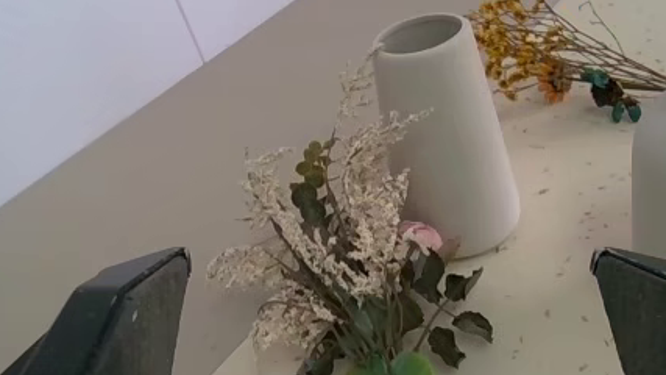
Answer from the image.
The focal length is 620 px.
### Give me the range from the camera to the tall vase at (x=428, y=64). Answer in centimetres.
Around 32.1 cm.

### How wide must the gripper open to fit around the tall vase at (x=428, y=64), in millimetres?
Around 65 mm.

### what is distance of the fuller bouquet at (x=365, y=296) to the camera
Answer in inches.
Around 12.8 in.

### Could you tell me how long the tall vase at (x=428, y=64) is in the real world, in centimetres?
Around 14.8 cm.

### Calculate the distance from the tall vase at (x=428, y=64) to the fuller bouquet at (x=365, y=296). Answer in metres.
Around 0.126 m.

